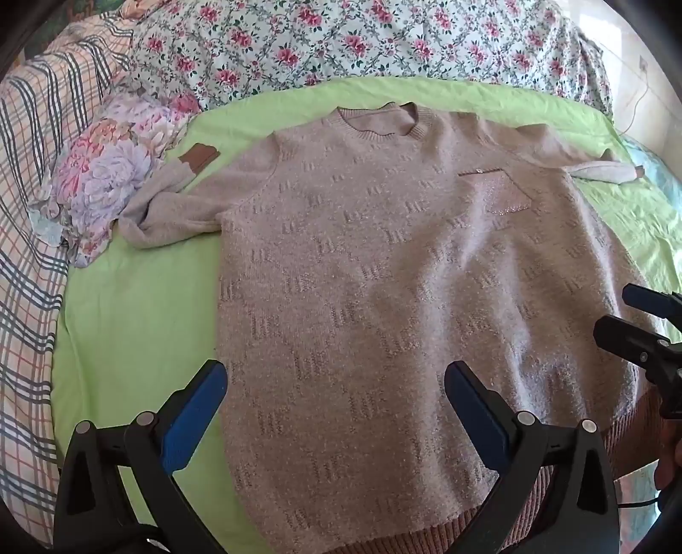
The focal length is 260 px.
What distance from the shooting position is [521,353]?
164 millimetres

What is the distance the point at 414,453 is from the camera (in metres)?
0.133

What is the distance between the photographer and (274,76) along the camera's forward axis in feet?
1.441

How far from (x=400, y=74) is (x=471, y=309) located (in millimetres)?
568

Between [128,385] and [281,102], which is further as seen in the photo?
[281,102]

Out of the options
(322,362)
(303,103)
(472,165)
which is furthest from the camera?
(303,103)

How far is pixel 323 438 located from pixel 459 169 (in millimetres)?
369

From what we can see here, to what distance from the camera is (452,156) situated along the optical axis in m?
0.345

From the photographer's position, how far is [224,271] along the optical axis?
9.68 inches

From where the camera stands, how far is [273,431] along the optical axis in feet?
0.515

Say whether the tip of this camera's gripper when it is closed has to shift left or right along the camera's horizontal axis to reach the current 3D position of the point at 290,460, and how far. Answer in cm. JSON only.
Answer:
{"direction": "left", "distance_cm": 3.0}

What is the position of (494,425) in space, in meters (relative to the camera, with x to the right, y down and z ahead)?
(0.048, 0.043, 0.061)

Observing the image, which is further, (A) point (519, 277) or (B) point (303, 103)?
(B) point (303, 103)

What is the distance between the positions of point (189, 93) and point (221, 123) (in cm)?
16.8

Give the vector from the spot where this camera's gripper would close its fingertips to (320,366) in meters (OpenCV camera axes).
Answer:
(-0.012, 0.024, 0.053)

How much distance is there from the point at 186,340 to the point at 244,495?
15.2 centimetres

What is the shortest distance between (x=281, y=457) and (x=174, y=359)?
140 millimetres

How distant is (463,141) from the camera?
0.358 m

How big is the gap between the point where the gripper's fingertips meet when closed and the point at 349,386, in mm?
54

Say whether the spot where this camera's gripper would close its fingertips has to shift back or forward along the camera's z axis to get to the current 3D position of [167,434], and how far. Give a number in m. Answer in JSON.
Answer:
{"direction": "back", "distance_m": 0.076}

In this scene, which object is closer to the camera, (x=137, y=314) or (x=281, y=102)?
(x=137, y=314)

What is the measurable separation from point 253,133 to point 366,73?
29.8 cm

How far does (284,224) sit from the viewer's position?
281 millimetres

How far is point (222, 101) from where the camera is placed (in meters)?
0.481

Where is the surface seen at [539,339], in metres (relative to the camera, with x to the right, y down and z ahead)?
(0.170, 0.046, 0.169)

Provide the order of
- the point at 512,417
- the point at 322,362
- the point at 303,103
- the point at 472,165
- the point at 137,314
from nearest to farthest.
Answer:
the point at 512,417 < the point at 322,362 < the point at 137,314 < the point at 472,165 < the point at 303,103

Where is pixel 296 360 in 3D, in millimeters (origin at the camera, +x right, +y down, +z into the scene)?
(-30, 56, 189)
